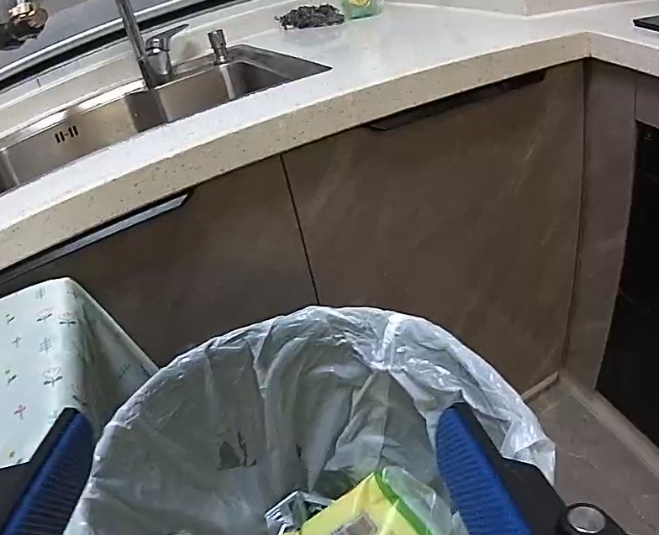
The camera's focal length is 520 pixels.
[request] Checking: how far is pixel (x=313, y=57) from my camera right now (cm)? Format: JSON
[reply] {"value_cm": 71.6}
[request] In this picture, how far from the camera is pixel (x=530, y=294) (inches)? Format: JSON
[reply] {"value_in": 34.4}
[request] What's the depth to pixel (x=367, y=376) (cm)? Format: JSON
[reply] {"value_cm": 35.2}
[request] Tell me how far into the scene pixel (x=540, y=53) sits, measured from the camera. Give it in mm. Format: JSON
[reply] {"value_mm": 628}
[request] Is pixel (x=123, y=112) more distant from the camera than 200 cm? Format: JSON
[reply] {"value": false}
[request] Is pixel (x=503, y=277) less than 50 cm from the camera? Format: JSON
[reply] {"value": false}
